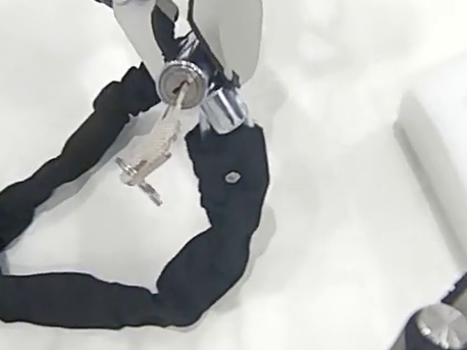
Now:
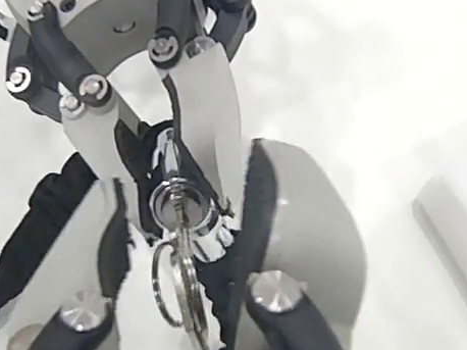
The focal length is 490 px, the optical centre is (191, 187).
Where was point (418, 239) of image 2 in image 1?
[396, 154]
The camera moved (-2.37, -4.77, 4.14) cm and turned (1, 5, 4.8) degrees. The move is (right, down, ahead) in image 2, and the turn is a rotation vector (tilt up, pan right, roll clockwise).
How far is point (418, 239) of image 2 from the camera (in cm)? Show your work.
Same point in image 1: (396, 154)
Lens distortion: too large to triangulate
Estimated depth ≈ 23.8 cm
